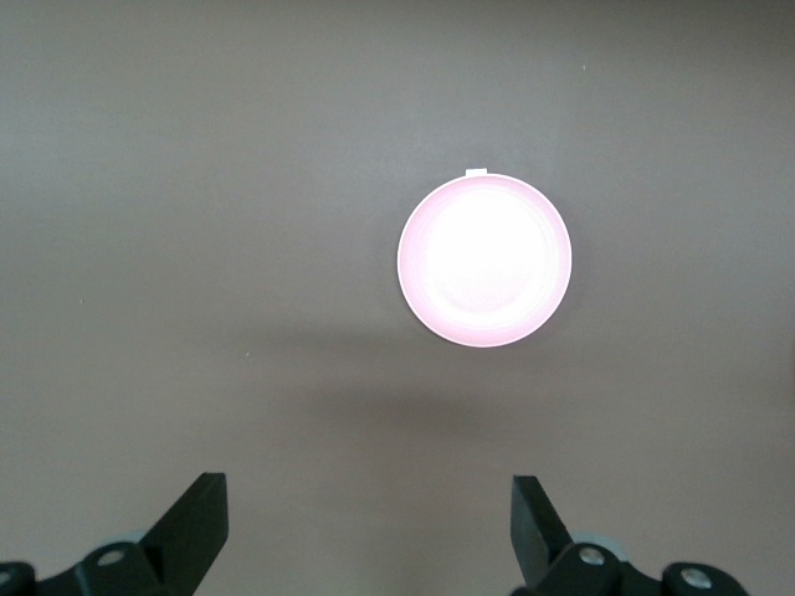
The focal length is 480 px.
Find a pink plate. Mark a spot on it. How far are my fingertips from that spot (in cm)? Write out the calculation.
Where the fingertips would meet: at (371, 485), depth ~ 16.4 cm
Pink plate: at (485, 251), depth ~ 56.5 cm
Forward = object depth - fingertip depth = 56.5 - 16.4 = 40.1 cm
Right of the fingertips ~ 10.8 cm
Down from the fingertips ~ -12.3 cm
Straight-line distance = sqrt(forward**2 + right**2 + down**2) = sqrt(40.1**2 + 10.8**2 + (-12.3)**2) = 43.3 cm
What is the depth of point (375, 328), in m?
0.589
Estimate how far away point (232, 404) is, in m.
0.611
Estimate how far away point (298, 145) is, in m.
0.565
